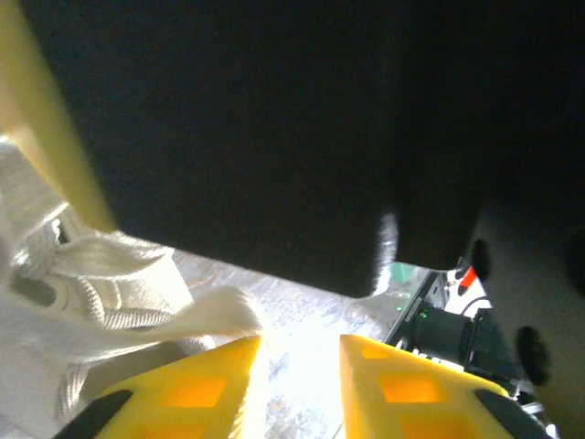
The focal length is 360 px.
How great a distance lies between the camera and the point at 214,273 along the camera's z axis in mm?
234

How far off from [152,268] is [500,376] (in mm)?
394

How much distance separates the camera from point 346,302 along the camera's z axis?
0.352m

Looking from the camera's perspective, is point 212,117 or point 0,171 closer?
point 212,117

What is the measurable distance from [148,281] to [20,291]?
3.5 cm

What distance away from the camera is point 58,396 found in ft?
0.313

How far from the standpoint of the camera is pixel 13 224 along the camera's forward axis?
9.3 centimetres

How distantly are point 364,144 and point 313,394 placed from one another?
0.335 m

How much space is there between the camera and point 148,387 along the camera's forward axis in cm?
6.5

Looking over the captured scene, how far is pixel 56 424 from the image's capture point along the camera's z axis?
9.9cm

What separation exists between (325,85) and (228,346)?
0.069 meters

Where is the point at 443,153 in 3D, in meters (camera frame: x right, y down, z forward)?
(0.016, -0.007, 0.039)

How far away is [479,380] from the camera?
6.6cm

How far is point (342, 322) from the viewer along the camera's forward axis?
1.145 feet

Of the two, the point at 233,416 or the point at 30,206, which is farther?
the point at 30,206

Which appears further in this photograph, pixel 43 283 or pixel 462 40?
pixel 43 283

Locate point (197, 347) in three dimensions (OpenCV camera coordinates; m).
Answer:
(-0.035, 0.045, 0.128)

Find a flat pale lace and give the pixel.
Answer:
(215,315)
